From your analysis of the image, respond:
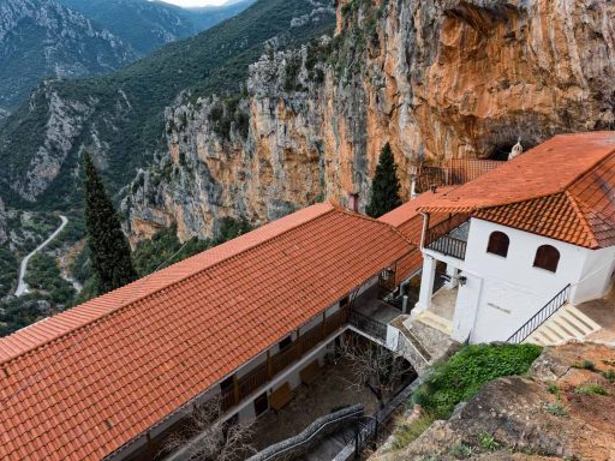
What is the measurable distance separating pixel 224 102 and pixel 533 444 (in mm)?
57631

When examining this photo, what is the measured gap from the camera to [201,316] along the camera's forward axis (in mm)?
13975

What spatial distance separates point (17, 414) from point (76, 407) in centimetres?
124

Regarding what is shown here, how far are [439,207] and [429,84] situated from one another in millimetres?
13848

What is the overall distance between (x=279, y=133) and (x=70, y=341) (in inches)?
1564

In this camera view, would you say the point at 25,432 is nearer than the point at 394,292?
Yes

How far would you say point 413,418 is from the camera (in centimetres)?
1034

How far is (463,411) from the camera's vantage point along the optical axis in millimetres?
7719

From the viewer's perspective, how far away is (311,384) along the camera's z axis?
17.0m

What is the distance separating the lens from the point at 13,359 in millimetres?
11407

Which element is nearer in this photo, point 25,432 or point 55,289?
point 25,432

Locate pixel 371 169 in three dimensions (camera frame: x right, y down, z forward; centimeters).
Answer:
(545, -514, 3632)

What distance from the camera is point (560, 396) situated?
7.92m

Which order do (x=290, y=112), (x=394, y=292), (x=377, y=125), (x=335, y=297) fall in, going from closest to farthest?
(x=335, y=297)
(x=394, y=292)
(x=377, y=125)
(x=290, y=112)

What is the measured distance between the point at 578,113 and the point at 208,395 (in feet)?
65.6

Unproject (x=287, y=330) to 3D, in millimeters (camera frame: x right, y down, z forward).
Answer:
(-651, 3314, 14240)

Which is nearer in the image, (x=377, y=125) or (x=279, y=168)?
(x=377, y=125)

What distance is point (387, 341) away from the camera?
16.2 meters

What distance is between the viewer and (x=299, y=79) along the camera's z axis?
46.4 m

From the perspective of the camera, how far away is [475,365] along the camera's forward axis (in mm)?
10952

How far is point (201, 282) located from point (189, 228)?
55.8 meters

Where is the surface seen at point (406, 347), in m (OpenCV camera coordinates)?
(3.56, 4.20, 15.40)

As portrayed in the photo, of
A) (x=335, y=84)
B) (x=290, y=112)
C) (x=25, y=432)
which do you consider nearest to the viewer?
(x=25, y=432)
